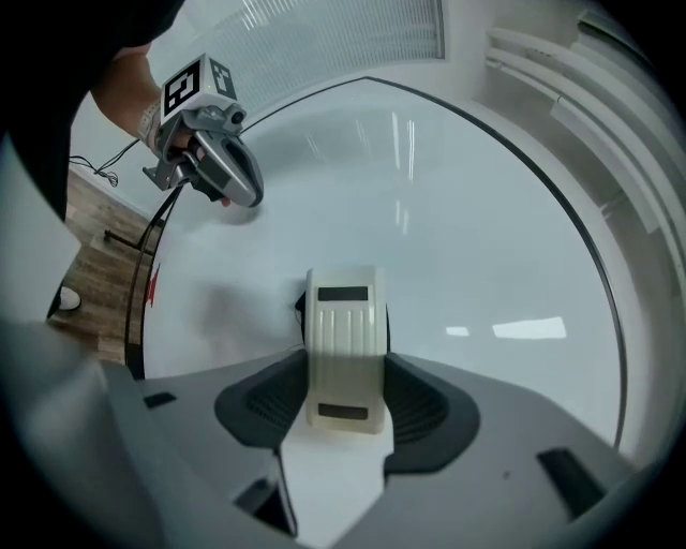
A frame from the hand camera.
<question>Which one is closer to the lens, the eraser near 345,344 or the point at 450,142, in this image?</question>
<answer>eraser near 345,344</answer>
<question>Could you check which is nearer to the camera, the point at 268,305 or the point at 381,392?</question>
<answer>point at 381,392</answer>
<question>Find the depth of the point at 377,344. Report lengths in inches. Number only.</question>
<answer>4.0</answer>
